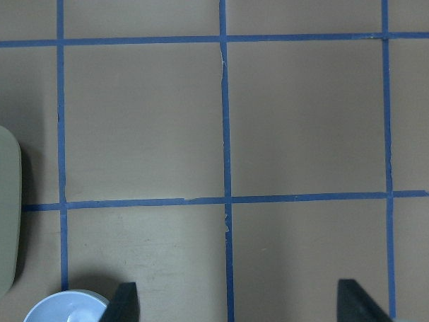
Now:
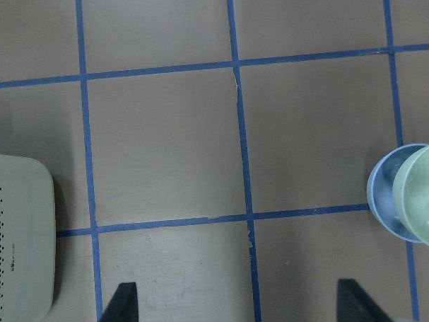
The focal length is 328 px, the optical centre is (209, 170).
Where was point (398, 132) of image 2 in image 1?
[387, 121]
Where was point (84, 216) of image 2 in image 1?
[53, 191]
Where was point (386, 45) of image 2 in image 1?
[380, 30]
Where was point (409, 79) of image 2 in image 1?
[401, 67]
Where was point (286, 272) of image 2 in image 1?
[262, 260]
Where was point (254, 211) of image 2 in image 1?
[232, 195]
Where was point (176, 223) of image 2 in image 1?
[150, 202]
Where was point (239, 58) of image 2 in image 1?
[227, 33]
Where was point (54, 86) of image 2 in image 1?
[27, 50]
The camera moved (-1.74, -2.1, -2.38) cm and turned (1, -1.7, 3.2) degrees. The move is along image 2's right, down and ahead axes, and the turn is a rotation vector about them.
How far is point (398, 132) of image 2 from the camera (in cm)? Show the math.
Match in image 1: (387, 121)
Lens distortion: small
With the camera's turn undone = (387, 121) rotated by (-1, 1.7, -3.2) degrees = (396, 116)
Parallax in y = 116 - 132 = -16 px
Pixels from centre = 116 - 170 = -54 px
Depth = (focal length × move down - pixels from centre × move ahead) / parallax = (328 × (-2.1) - (-54) × (-2.38)) / (-16) = (-688.8 - 128.52) / (-16) = -817.32 / (-16) = 51.1 cm
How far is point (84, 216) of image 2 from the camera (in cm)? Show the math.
Match in image 1: (53, 191)
Lens distortion: small
With the camera's turn undone = (53, 191) rotated by (-1, 1.7, -3.2) degrees = (66, 205)
Parallax in x = 66 - 84 = -18 px
Pixels from centre = 66 - 209 = -143 px
Depth = (focal length × move right - pixels from centre × move ahead) / parallax = (328 × (-1.74) - (-143) × (-2.38)) / (-18) = (-570.72 - 340.34) / (-18) = -911.06 / (-18) = 50.6 cm
